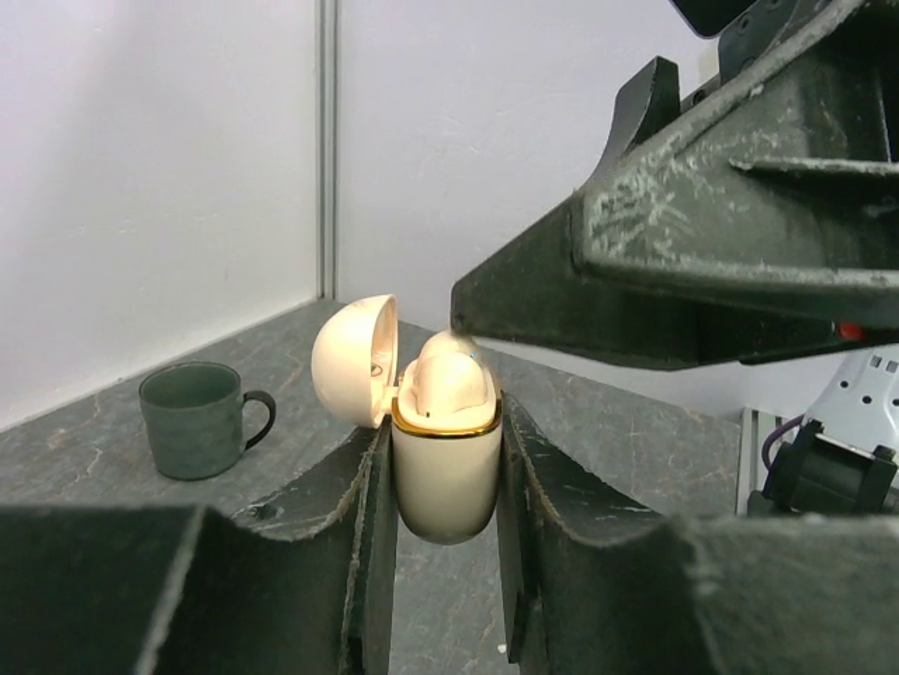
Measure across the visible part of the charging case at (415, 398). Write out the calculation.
Actual size ≈ 5.4 cm
Edge pixels: (350, 304), (492, 510)
Apparent size = √((492 − 350)² + (510 − 304)²) = 250 px
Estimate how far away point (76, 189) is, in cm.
60.8
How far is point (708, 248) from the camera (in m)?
0.088
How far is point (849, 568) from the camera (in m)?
0.032
